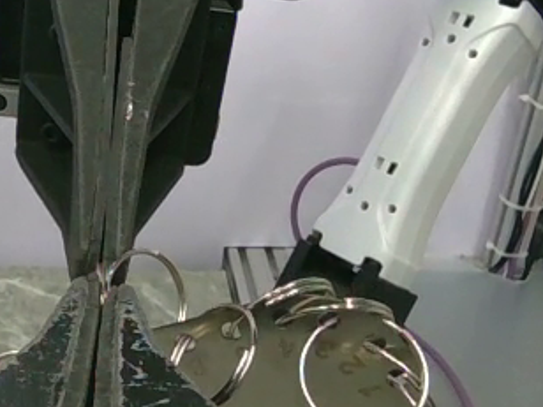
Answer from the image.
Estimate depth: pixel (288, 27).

29.6 inches.

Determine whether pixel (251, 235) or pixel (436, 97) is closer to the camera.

Pixel (436, 97).

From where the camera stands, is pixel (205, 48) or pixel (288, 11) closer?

Pixel (205, 48).

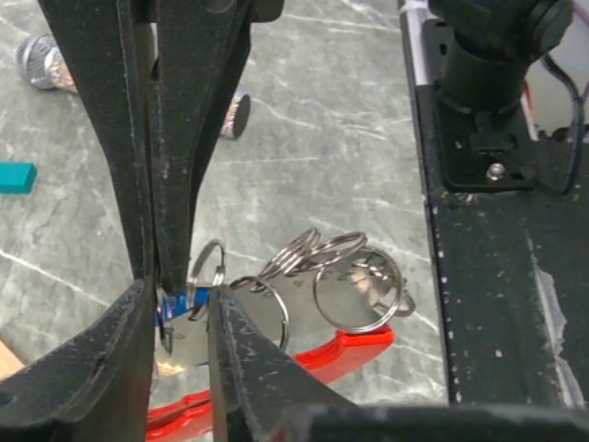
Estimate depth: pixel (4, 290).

16.3 inches.

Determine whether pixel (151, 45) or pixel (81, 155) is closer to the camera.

Pixel (151, 45).

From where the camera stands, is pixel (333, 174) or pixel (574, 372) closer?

Pixel (574, 372).

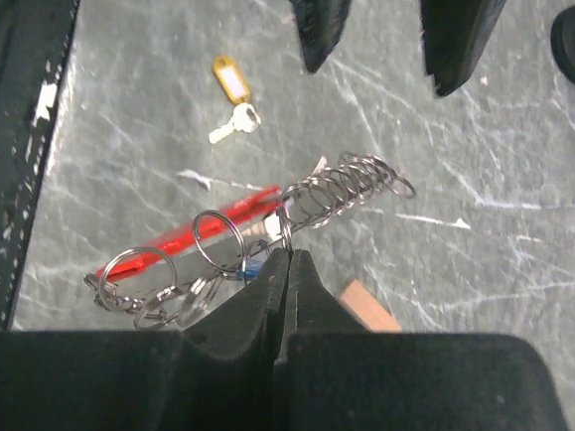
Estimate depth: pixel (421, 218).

18.4 inches.

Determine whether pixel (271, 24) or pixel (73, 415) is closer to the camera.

Pixel (73, 415).

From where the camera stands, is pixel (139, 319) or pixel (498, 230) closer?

Pixel (139, 319).

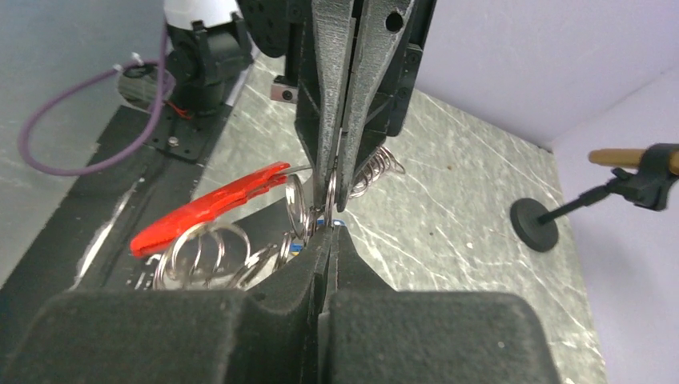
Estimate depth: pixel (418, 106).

28.0 inches.

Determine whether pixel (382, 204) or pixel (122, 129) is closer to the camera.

Pixel (122, 129).

